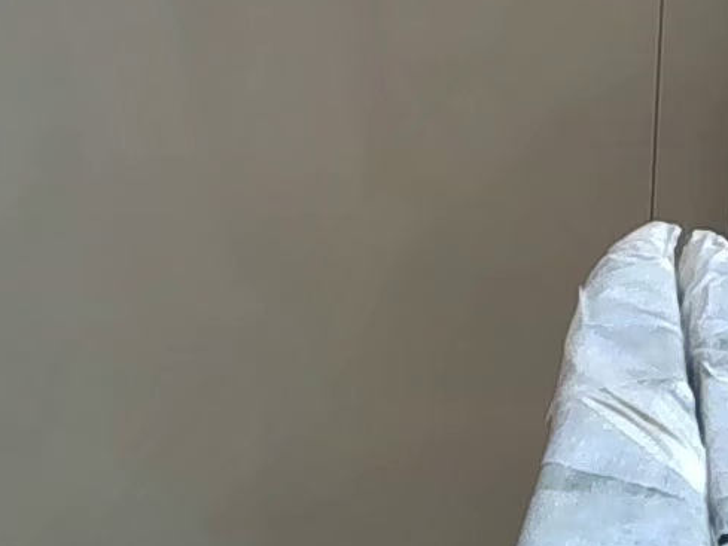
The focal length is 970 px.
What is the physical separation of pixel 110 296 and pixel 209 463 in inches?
5.96

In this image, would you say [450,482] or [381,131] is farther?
[450,482]

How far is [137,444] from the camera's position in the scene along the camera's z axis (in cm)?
60.3

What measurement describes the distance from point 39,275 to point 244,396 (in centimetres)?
14.4

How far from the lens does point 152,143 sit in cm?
48.0

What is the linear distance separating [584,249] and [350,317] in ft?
0.51

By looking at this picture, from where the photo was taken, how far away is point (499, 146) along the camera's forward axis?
1.774 ft

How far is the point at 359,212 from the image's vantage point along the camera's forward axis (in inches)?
21.29

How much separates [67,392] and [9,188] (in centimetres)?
13.3

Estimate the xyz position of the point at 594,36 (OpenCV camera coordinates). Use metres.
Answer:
(0.122, -0.127, 0.511)

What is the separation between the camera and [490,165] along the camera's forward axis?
0.55 meters

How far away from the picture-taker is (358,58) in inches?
18.95

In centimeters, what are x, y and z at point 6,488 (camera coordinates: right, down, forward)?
(-19.2, 12.1, 59.3)

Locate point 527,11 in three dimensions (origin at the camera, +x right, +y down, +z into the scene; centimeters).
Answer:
(8.3, -13.2, 49.0)

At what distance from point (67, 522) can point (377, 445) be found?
191 mm

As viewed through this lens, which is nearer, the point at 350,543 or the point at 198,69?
the point at 198,69

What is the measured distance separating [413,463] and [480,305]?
0.15 m

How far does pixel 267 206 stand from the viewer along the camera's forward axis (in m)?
0.52

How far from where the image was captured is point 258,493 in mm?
667

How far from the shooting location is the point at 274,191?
1.696ft

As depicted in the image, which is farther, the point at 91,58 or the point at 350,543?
the point at 350,543
